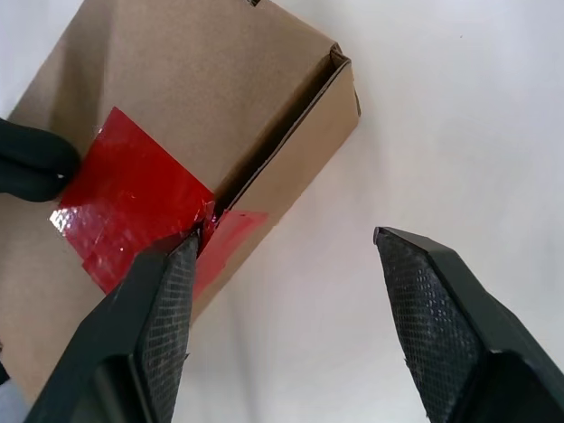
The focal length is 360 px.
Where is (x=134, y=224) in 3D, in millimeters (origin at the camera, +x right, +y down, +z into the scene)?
(-47, 4, 111)

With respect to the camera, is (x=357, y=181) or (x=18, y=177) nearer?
(x=18, y=177)

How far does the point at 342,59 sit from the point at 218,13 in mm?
41

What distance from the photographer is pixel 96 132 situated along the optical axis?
0.392 feet

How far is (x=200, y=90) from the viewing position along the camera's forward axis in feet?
0.350

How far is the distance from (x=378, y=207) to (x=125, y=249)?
0.095m

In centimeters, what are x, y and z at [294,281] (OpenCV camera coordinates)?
(0.5, 2.9, 14.9)

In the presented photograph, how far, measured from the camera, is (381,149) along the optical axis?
0.144 meters

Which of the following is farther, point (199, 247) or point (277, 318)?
point (277, 318)

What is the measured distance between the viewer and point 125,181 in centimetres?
11.4

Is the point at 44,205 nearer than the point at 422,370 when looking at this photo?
No

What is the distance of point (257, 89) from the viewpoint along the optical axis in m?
0.100

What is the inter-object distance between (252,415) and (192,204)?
106 mm

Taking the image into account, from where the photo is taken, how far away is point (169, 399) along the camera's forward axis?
72 mm

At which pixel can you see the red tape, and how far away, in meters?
[135,207], 0.111 meters

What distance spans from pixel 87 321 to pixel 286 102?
7.1cm

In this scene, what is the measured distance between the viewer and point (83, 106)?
0.122 metres

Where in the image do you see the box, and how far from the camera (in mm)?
(216, 102), 104 mm

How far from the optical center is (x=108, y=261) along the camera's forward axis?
0.113 meters
